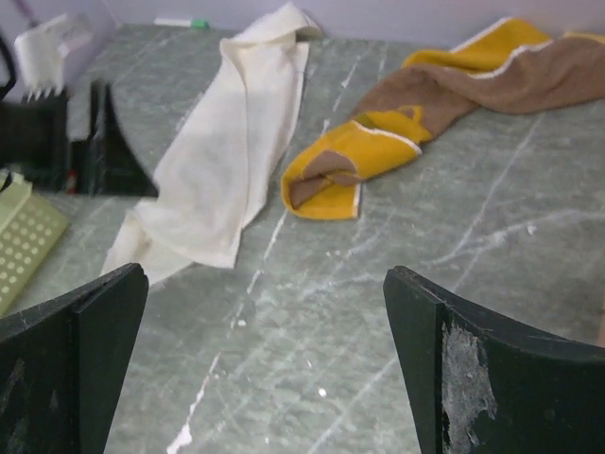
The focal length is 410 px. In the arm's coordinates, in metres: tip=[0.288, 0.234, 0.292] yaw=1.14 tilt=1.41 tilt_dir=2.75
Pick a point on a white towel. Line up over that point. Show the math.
White towel: at (181, 229)
Spot straight below the gripper: (352, 394)
Gap right in the picture ≈ -0.187 m
Gap up in the picture ≈ 0.193 m
Picture right, in the arm's axes = (cos(yaw), sin(yaw)) = (cos(1.14), sin(1.14)) = (0.418, 0.909)
Picture up, in the arm's axes = (-sin(yaw), cos(yaw)) = (-0.909, 0.418)
Move = gap right · picture right + gap up · picture up = -0.187 · (0.418, 0.909) + 0.193 · (-0.909, 0.418) = (-0.254, -0.089) m
Goal = tip + move = (0.288, 0.234) + (-0.254, -0.089) = (0.034, 0.145) m
Distance to move = √((-0.254)² + (-0.089)²) = 0.269 m
Lined up already (within 0.02 m)? 0.269 ≥ 0.02, so no
